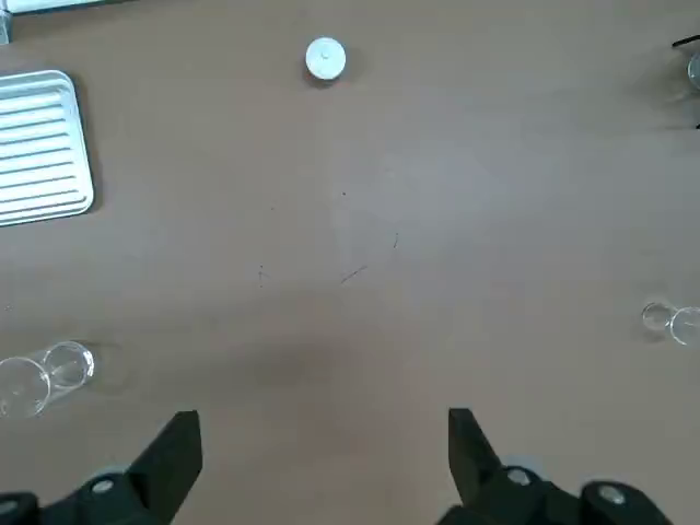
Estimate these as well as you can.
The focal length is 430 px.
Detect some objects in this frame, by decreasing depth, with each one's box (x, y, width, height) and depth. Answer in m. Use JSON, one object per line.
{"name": "glass object", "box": [0, 341, 95, 77], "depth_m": 0.619}
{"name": "glass object", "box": [642, 302, 58, 46], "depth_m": 0.602}
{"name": "white ridged tray", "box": [0, 71, 94, 155], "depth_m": 0.593}
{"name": "white round cap", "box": [305, 37, 41, 44], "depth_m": 0.544}

